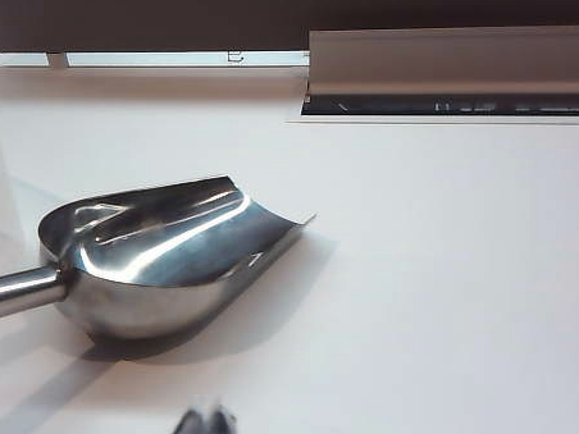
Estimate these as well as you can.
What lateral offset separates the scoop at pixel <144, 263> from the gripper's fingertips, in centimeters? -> 6 cm left
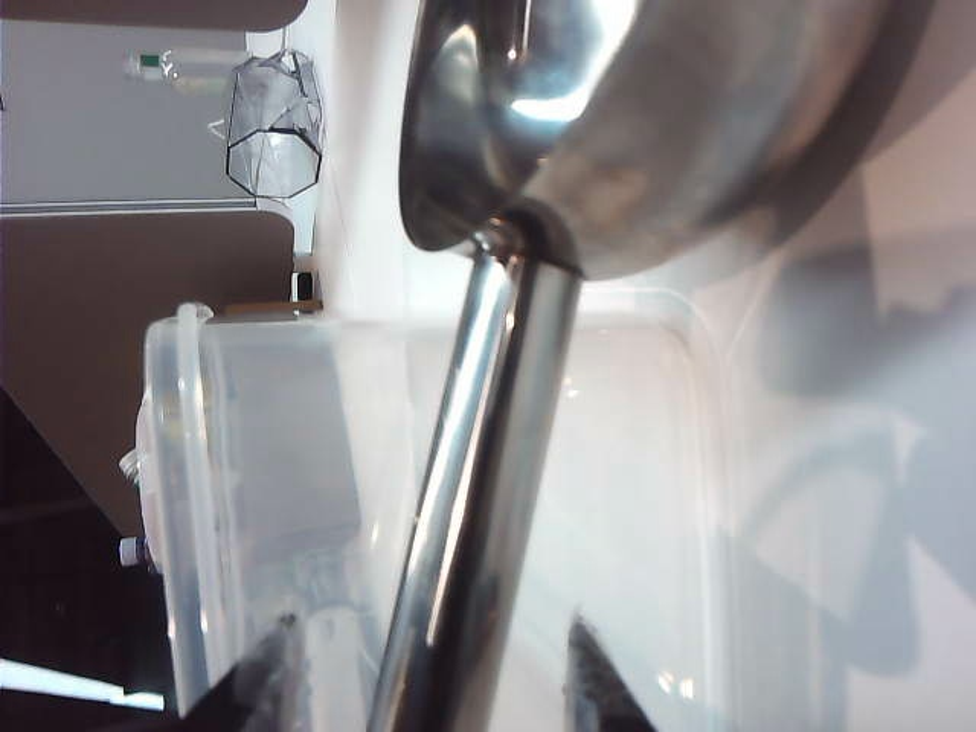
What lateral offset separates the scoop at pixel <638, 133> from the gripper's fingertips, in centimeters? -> 3 cm right
